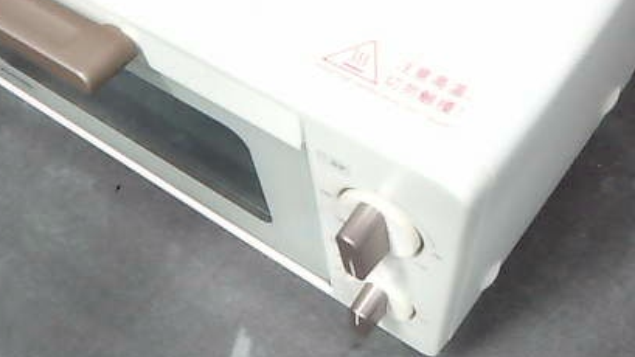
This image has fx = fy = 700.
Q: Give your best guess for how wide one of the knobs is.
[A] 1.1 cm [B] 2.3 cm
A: [B]
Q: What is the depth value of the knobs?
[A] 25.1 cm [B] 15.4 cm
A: [A]
